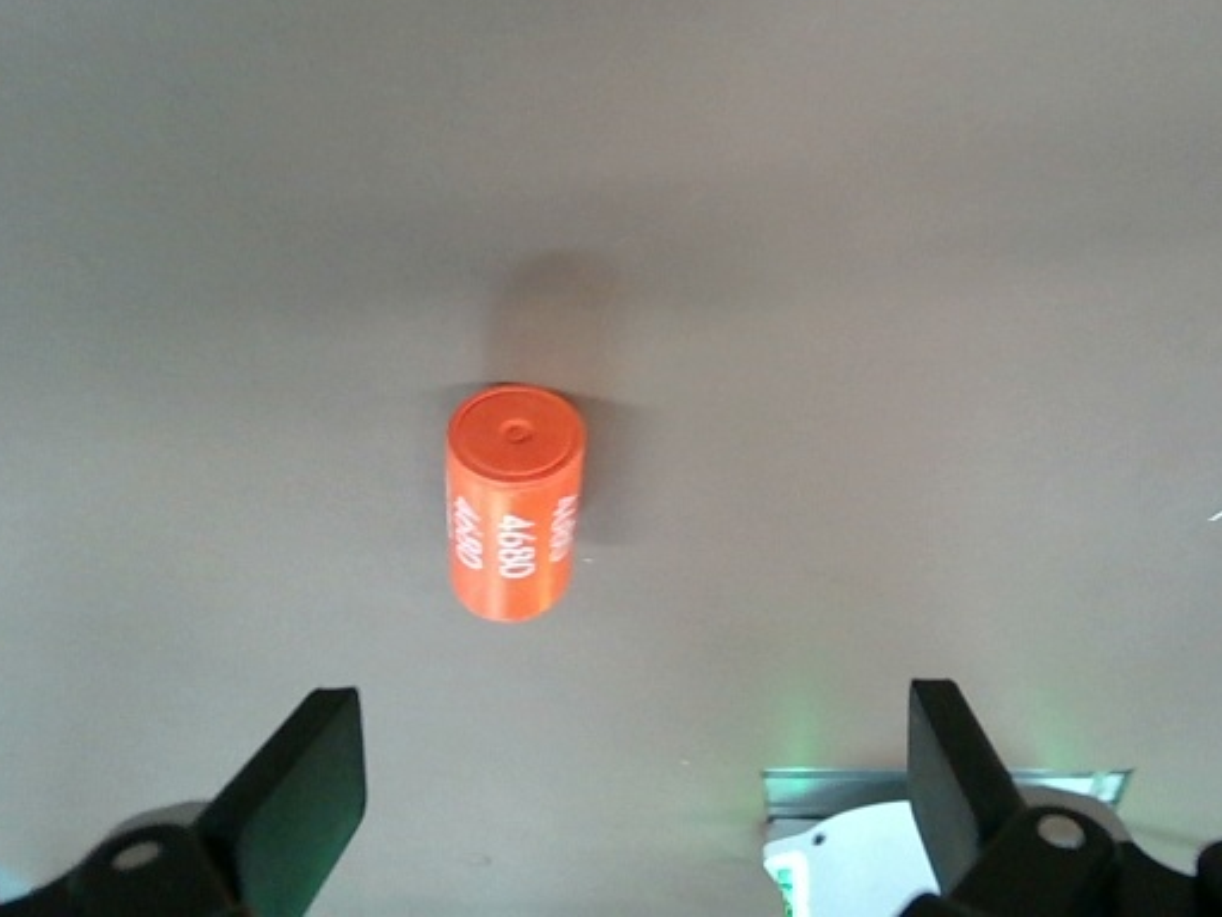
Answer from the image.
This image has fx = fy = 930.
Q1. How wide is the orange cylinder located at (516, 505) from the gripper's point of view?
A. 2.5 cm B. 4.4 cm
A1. B

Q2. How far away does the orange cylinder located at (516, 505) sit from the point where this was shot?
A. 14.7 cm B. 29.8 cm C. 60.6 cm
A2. B

